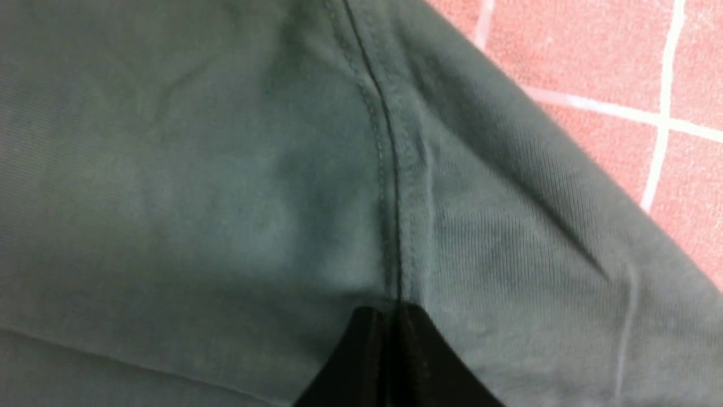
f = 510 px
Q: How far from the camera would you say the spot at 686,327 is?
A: ~5.0 inches
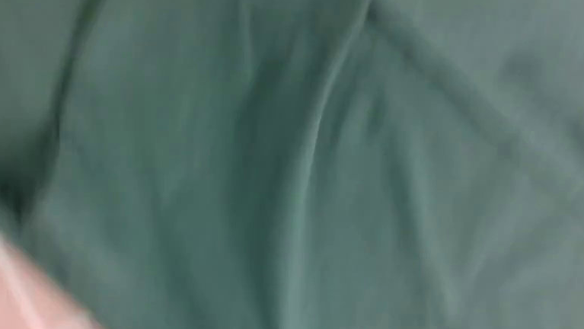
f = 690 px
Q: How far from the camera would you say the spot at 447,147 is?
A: ~14.2 inches
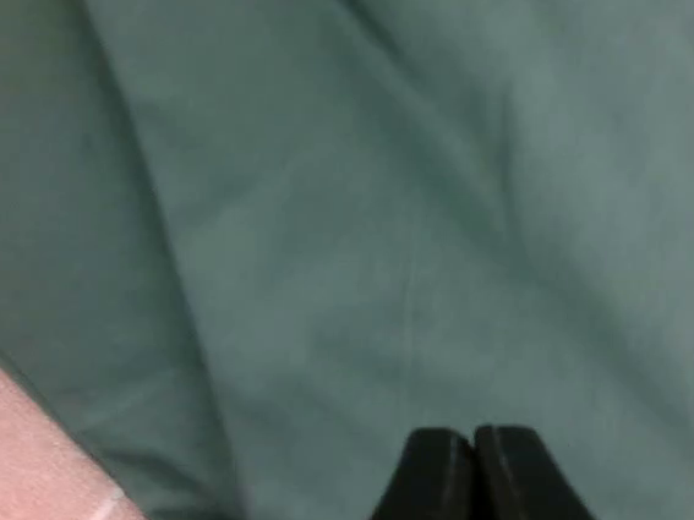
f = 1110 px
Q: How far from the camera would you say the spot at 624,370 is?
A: ~9.2 inches
